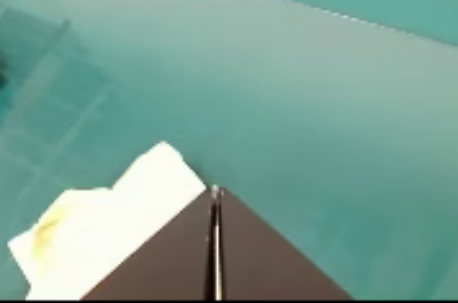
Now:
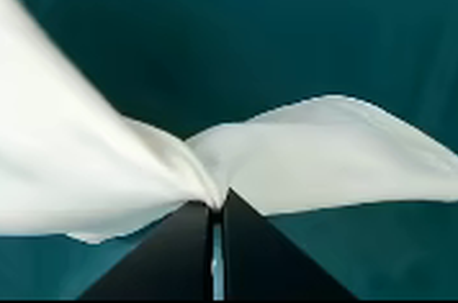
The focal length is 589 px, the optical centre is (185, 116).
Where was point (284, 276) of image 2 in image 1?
on the gripper
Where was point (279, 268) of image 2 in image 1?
on the gripper
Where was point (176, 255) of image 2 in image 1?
on the gripper
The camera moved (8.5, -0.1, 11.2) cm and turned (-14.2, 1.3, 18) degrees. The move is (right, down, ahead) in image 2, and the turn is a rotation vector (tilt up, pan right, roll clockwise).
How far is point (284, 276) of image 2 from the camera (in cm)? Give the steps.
Same point in image 1: it moves with the camera, so can't triangulate
Depth by eye ≈ 11.0 cm
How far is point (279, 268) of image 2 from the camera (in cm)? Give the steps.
Same point in image 1: it moves with the camera, so can't triangulate
Depth by eye ≈ 11.4 cm
